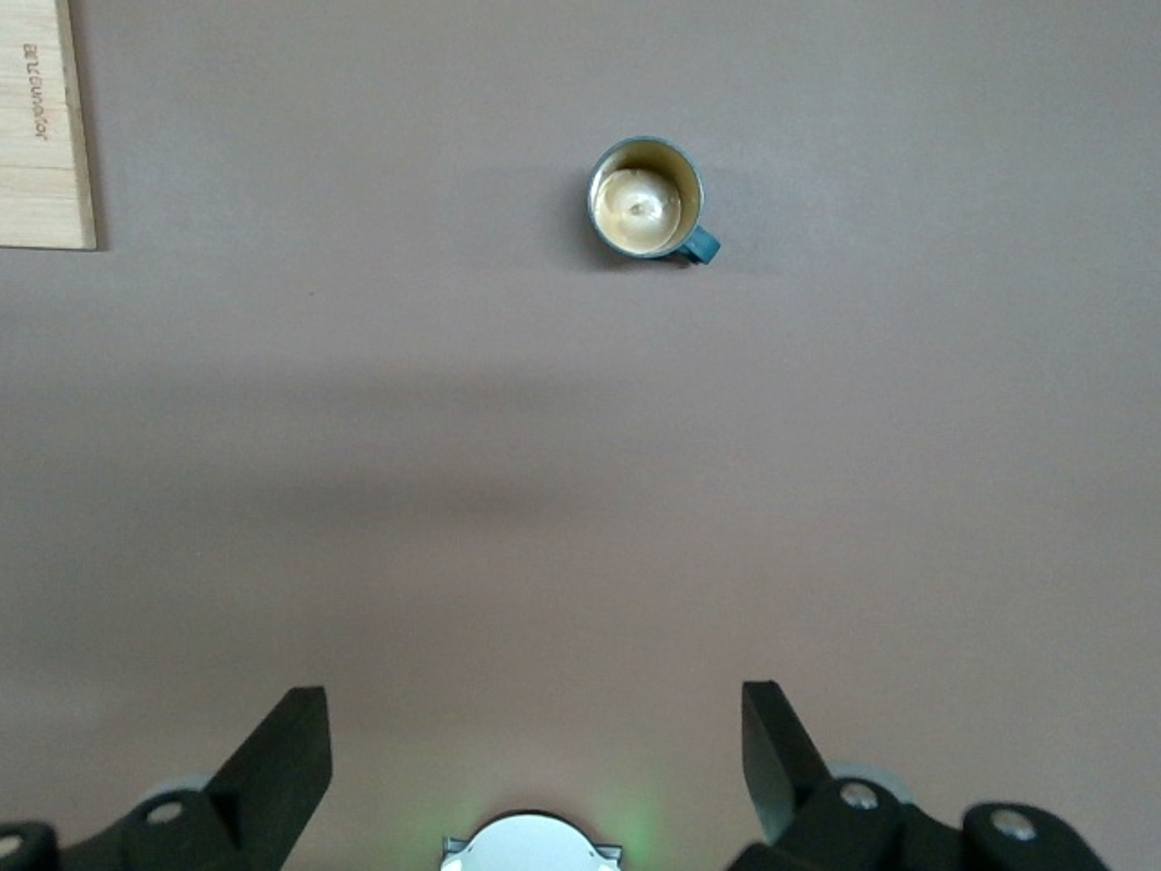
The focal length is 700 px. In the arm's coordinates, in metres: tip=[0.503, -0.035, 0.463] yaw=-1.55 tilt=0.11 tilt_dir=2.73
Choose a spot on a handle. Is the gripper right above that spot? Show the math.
Handle: at (699, 245)
Spot straight below the gripper: (591, 394)
Gap right in the picture: about 0.084 m
Gap up in the picture: about 0.122 m
Picture right, in the arm's axes = (cos(yaw), sin(yaw)) = (cos(-1.55), sin(-1.55)) = (0.021, -1.000)
Picture up, in the arm's axes = (-sin(yaw), cos(yaw)) = (1.000, 0.021)
Move = gap right * picture right + gap up * picture up = 0.084 * (0.021, -1.000) + 0.122 * (1.000, 0.021) = (0.124, -0.081) m
Goal = tip + move = (0.503, -0.035) + (0.124, -0.081) = (0.627, -0.116) m
Distance to move = sqrt(0.124^2 + (-0.081)^2) = 0.148 m
Lined up (within 0.02 m)? 0.148 >= 0.02, so no
